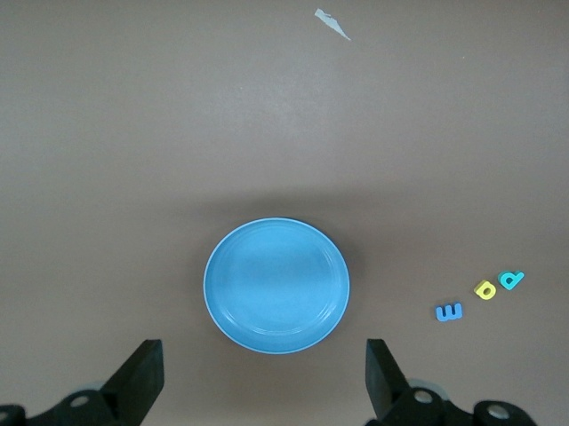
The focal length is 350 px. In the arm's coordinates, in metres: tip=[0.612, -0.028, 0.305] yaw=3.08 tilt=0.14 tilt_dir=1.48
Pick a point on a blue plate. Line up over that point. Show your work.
Blue plate: at (277, 280)
Where the gripper would land: (280, 210)
Error right in the image ≈ -0.005 m
Error up in the image ≈ -0.098 m
Image right, in the arm's axes = (cos(yaw), sin(yaw)) = (cos(3.08), sin(3.08)) = (-0.998, 0.062)
Image up, in the arm's axes = (-sin(yaw), cos(yaw)) = (-0.062, -0.998)
Move = error right × image right + error up × image up = -0.005 × (-0.998, 0.062) + (-0.098) × (-0.062, -0.998) = (0.011, 0.097) m
New position = tip + move = (0.612, -0.028) + (0.011, 0.097) = (0.623, 0.069) m
Length of the move = √(0.011² + 0.097²) = 0.098 m
Already lined up (within 0.02 m)? 0.098 ≥ 0.02, so no
